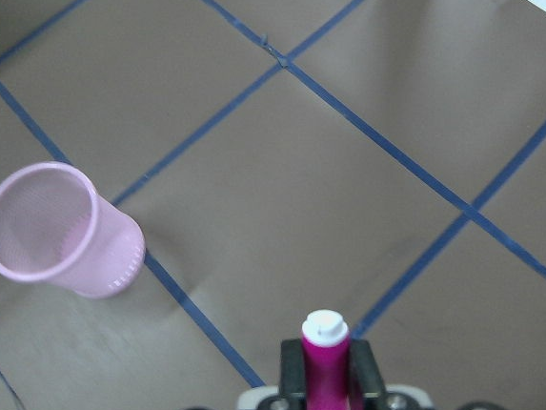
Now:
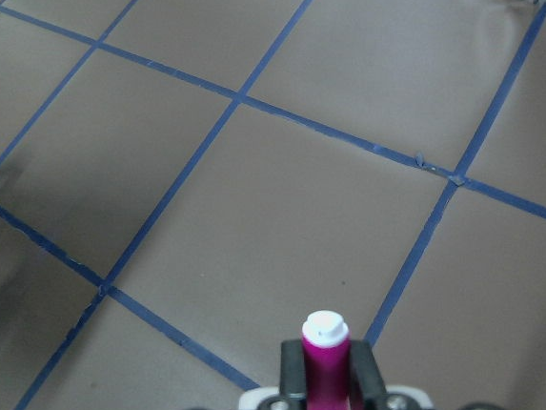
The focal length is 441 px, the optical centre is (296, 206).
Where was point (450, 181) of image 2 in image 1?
[278, 62]
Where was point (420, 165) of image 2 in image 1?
[262, 44]
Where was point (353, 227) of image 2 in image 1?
[192, 76]
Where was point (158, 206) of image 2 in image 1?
[48, 21]
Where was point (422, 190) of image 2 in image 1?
[255, 63]
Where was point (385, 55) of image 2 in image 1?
out of view
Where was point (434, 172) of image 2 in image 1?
[270, 52]
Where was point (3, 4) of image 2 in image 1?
out of view
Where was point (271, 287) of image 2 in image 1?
[111, 104]
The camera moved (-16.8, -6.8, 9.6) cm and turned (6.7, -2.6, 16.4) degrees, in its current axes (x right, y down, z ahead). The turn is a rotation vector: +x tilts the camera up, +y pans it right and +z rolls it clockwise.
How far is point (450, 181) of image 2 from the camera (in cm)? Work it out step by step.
Match in image 1: (278, 62)
Lens distortion: small
Without the rotation = (278, 62) rotated by (-6.7, 2.6, -16.4) degrees = (267, 125)
Shift in x = 267 - 450 = -183 px
Pixels from centre = 267 - 296 = -29 px
Depth = (focal length * move right - pixels from centre * move ahead) / shift = (441 * (-16.8) - (-29) * 9.6) / (-183) = (-7408.8 - (-278.4)) / (-183) = -7130.4 / (-183) = 39.0 cm
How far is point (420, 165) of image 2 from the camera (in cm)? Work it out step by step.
Match in image 1: (262, 44)
Lens distortion: small
Without the rotation = (262, 44) rotated by (-6.7, 2.6, -16.4) degrees = (247, 113)
Shift in x = 247 - 420 = -173 px
Pixels from centre = 247 - 296 = -49 px
Depth = (focal length * move right - pixels from centre * move ahead) / shift = (441 * (-16.8) - (-49) * 9.6) / (-173) = (-7408.8 - (-470.4)) / (-173) = -6938.4 / (-173) = 40.1 cm
